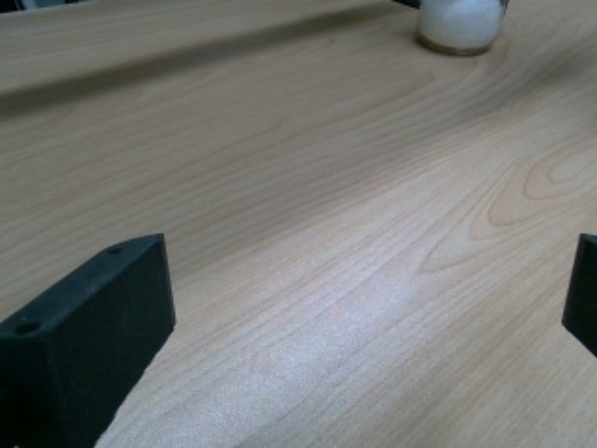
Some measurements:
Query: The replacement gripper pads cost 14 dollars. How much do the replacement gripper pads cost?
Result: 14 dollars
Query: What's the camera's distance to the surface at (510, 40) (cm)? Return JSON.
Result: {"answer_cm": 46.8}
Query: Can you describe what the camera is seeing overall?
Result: The view is mostly a light wooden surface with visible grain, with soft shadows and a pale patch of reflected light across it. Dark gripper fingers show at the left and right edges. Near the top right, part of a whitish container is in view.
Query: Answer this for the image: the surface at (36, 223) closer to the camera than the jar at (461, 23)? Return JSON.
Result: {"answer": true}
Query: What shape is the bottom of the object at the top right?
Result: Its bottom is round.
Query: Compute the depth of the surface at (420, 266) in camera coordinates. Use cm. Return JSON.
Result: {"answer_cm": 18.5}
